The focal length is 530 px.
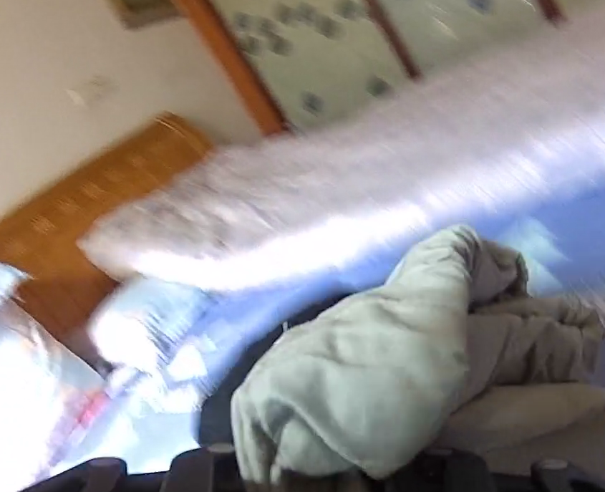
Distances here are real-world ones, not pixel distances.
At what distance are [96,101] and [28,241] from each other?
0.677 metres

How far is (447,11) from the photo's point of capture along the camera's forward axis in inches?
77.75

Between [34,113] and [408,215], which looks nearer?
[408,215]

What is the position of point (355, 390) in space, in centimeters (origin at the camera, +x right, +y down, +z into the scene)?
(1.0, 2.6, 9.4)

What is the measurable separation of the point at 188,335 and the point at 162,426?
32.0cm

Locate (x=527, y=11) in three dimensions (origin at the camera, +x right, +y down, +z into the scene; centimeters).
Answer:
(85.5, -94.7, 182.0)

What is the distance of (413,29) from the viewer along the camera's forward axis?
2083 mm

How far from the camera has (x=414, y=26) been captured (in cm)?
207.1

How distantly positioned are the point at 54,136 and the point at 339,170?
1015mm

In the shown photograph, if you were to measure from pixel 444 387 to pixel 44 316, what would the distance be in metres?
1.399

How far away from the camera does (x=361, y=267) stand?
2.884 feet

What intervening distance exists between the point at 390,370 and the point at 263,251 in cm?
100.0

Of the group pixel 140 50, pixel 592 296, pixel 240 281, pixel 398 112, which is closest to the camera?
pixel 592 296

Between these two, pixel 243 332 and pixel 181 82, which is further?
pixel 181 82

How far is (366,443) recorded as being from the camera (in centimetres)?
9.0

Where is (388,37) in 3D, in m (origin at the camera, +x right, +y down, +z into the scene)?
(0.351, -0.899, 2.140)

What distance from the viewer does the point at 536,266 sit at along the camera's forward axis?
0.593 meters

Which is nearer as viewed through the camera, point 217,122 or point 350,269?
point 350,269

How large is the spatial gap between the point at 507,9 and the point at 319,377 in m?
2.157

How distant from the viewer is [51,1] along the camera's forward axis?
1768mm

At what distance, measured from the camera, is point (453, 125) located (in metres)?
1.017

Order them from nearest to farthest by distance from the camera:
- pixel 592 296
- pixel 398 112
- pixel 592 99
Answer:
pixel 592 296 < pixel 592 99 < pixel 398 112

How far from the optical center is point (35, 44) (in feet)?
5.476
